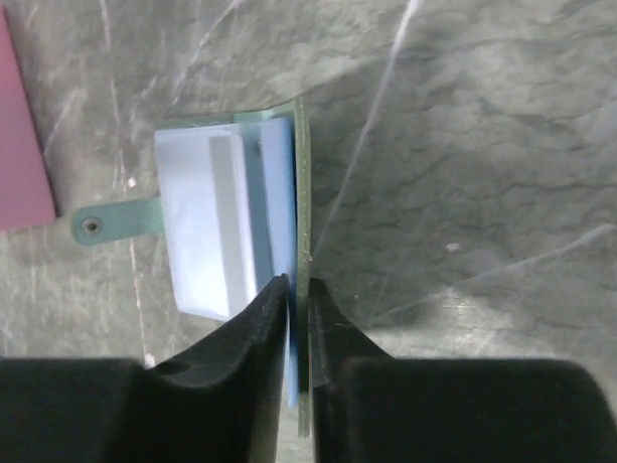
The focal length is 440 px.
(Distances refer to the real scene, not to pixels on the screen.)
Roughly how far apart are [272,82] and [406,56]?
0.06 m

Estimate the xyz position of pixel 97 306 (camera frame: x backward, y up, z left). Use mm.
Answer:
(-342, -59, 165)

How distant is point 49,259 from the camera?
380 millimetres

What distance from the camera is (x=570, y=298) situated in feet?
0.43

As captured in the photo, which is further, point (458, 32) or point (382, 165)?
point (382, 165)

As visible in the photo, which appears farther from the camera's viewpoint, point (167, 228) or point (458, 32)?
point (167, 228)

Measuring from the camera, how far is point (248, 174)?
18.8 centimetres

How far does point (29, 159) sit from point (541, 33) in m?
0.35

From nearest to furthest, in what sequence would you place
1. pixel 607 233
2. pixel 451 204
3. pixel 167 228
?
pixel 607 233 < pixel 451 204 < pixel 167 228

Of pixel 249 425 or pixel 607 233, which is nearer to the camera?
pixel 249 425

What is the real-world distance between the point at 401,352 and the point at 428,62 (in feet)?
0.36

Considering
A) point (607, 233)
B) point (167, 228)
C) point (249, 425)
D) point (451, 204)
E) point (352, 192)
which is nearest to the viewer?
point (249, 425)

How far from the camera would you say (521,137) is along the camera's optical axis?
0.428 ft

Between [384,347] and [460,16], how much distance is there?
0.12m

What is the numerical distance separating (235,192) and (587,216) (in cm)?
13.3

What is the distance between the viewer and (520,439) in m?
0.03

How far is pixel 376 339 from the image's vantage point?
0.591 feet

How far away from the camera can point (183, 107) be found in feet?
0.74

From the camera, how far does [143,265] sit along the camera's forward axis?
0.932ft

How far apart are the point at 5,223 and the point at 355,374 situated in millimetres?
359

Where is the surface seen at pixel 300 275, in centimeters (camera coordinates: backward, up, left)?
(-13.6, -1.4, 0.3)

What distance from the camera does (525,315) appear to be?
14.1 centimetres

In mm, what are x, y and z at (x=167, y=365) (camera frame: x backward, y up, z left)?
(-76, -23, 24)
